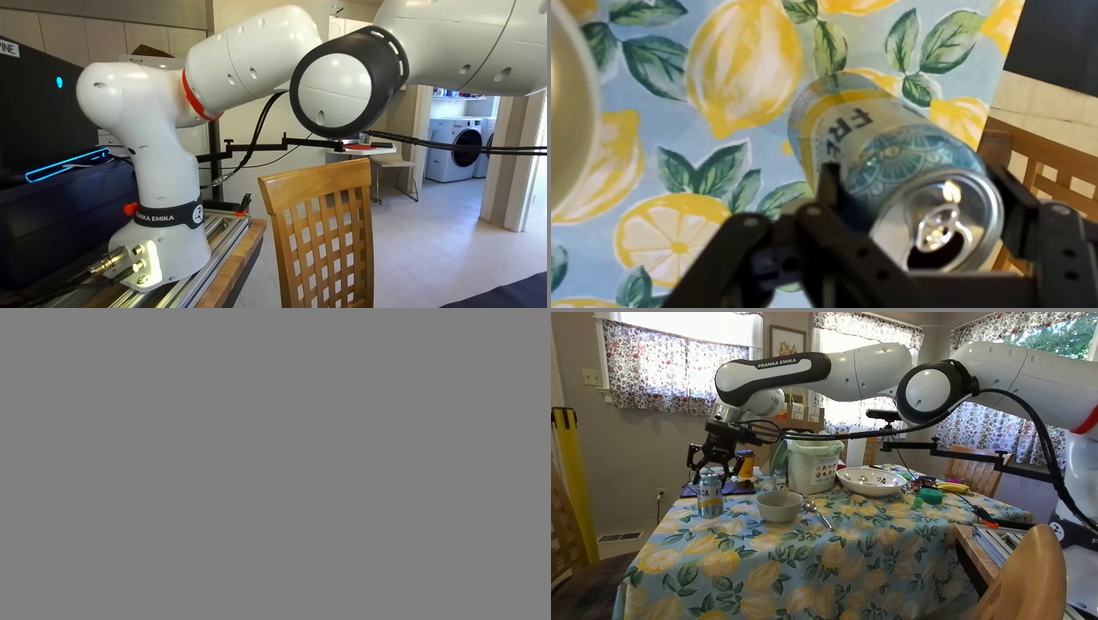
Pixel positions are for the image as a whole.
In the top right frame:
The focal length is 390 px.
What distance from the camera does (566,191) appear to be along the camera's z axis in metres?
0.180

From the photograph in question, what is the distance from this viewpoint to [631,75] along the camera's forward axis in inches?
9.05

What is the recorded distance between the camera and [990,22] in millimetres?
277

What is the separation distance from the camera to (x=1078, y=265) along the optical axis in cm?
8.9

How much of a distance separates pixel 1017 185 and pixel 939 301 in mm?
71

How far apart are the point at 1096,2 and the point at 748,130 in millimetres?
1397

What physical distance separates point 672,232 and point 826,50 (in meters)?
0.159

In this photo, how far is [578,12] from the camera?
0.213m

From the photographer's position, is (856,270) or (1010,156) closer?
(856,270)

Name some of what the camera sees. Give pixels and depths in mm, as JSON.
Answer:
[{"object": "chair", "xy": [1075, 169], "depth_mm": 621}, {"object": "can", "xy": [899, 147], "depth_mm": 152}]

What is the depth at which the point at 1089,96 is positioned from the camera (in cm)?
132.9

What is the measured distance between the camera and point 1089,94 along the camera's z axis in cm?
132.5

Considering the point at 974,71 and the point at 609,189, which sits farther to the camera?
the point at 974,71

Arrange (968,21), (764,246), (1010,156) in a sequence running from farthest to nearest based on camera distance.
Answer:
(1010,156) → (968,21) → (764,246)

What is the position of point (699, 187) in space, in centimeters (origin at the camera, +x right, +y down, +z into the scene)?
(-8.2, 2.2, 26.4)

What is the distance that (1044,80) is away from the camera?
125.4 centimetres

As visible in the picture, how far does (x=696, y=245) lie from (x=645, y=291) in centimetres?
4.7

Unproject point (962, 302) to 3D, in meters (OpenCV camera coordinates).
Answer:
(0.031, 0.033, 0.087)
